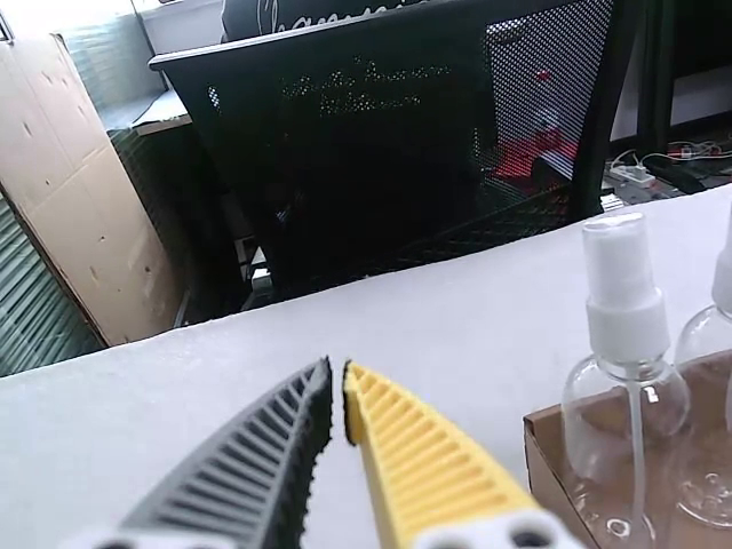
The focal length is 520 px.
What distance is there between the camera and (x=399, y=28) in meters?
0.449

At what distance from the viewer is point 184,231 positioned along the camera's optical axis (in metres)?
1.366

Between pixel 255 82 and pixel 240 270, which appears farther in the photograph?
pixel 240 270

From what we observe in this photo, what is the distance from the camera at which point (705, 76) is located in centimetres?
169.0

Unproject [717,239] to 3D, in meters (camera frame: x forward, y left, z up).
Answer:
(0.388, -0.264, 0.028)

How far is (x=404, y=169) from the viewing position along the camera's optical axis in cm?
56.3

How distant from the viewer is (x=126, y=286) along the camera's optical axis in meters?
1.002

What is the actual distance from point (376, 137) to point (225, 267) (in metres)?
1.140

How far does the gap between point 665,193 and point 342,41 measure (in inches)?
58.18

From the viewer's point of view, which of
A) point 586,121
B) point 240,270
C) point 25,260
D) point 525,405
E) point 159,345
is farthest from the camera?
point 240,270

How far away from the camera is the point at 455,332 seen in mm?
363

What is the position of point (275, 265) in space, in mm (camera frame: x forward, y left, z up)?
(629, 111, 13)

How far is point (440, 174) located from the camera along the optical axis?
57.5cm

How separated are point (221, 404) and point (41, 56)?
89.3cm

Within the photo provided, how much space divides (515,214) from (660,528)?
45.8 cm

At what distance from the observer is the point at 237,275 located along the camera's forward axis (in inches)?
61.82

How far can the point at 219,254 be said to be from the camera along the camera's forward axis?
5.106ft

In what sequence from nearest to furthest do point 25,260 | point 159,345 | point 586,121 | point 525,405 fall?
point 525,405 < point 159,345 < point 586,121 < point 25,260

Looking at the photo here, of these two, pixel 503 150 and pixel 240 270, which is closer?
pixel 503 150

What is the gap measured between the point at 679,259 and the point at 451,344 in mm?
182

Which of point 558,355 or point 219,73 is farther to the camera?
point 219,73

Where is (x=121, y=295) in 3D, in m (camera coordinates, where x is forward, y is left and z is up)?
(0.980, 0.462, -0.036)

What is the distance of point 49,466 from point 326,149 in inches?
14.18
